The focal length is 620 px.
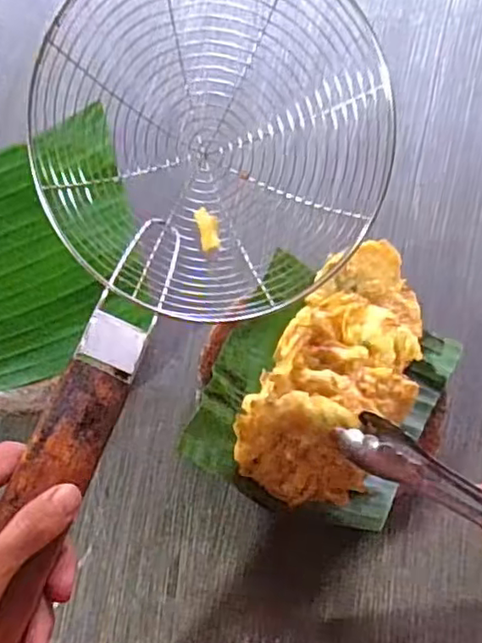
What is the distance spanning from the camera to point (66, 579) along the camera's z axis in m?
0.278

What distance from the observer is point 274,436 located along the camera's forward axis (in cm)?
42.1

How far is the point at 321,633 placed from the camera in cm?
43.8

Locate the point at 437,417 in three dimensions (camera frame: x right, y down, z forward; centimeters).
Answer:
(15.0, 7.5, 47.8)

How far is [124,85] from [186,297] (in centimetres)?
13.0

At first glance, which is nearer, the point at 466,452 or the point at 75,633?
the point at 75,633

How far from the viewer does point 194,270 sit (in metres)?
0.391

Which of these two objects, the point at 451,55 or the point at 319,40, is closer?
the point at 319,40

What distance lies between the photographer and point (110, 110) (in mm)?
392

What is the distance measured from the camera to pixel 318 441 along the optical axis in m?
0.419

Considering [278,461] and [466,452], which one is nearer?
[278,461]

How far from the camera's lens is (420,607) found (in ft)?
1.494

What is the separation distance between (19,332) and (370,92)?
11.24 inches

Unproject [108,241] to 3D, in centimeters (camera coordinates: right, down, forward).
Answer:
(-8.0, -4.6, 37.8)

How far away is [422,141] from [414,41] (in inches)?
3.86

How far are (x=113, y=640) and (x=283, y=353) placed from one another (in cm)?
24.3

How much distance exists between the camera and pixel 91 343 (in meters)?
0.333

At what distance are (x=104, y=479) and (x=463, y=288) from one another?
0.336 m

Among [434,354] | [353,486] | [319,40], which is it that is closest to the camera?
[319,40]

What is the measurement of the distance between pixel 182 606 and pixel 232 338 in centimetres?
20.3

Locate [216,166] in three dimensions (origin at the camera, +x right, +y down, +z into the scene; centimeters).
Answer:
(-1.7, -9.7, 41.9)

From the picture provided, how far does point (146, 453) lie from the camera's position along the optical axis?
45.9cm

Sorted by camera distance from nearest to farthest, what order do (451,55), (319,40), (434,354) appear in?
1. (319,40)
2. (434,354)
3. (451,55)
